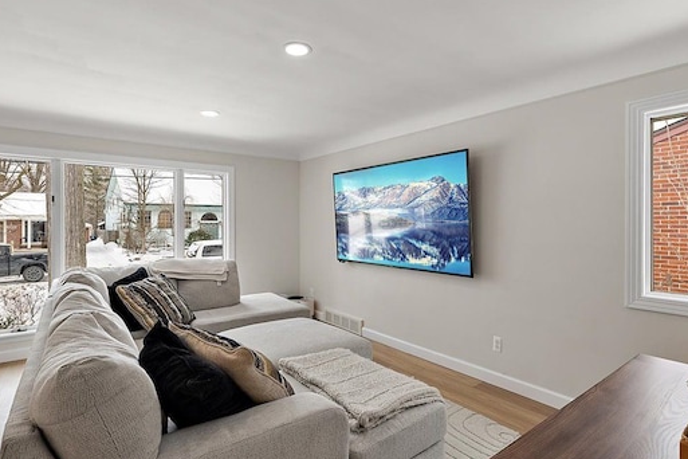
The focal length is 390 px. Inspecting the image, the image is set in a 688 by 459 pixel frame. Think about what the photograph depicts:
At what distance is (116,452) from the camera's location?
3.29 ft

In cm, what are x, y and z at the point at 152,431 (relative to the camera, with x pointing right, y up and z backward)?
(-55, -57, -110)

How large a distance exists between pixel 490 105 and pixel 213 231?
3436 mm

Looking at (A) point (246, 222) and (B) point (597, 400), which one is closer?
(B) point (597, 400)

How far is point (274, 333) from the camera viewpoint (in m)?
2.71

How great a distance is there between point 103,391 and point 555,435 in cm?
122

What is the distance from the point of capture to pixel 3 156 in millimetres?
3521

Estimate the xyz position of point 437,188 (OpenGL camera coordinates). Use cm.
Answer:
(81, 35, -333)

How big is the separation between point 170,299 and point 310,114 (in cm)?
201

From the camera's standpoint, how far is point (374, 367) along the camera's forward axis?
208 centimetres

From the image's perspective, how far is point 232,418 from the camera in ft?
4.34

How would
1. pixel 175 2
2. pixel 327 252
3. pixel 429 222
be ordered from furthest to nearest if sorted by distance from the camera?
pixel 327 252, pixel 429 222, pixel 175 2

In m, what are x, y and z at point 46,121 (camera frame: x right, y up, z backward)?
(-2.81, 1.02, -3.58)

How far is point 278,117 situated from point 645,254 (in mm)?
2996

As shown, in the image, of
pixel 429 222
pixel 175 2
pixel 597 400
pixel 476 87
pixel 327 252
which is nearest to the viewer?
pixel 597 400

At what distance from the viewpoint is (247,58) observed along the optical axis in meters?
2.32

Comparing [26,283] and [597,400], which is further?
[26,283]

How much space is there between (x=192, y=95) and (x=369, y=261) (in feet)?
7.63

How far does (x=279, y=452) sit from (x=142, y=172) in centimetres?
391

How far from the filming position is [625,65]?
2.34m

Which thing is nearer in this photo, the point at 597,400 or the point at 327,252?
the point at 597,400

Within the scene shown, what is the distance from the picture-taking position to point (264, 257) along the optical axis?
5.09 m

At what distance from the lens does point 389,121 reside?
148 inches
